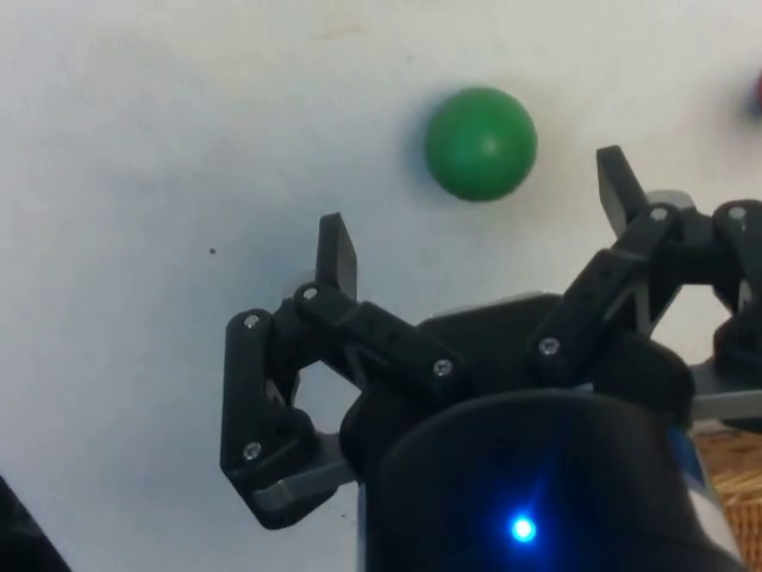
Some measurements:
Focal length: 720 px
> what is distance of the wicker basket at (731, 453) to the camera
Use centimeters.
36.9 centimeters.
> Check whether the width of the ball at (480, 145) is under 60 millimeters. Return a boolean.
True
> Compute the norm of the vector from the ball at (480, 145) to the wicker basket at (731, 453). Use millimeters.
220 millimeters.
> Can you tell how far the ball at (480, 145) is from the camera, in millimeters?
266 millimeters.
